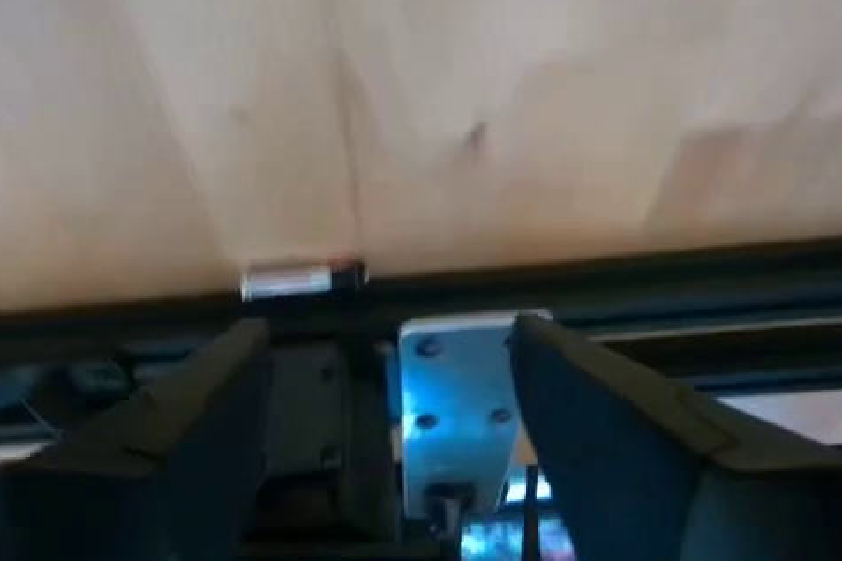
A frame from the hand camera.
Operator: Are my fingertips within 0.3 m of the black metal frame rail at (694, 279)?
Robot: Yes
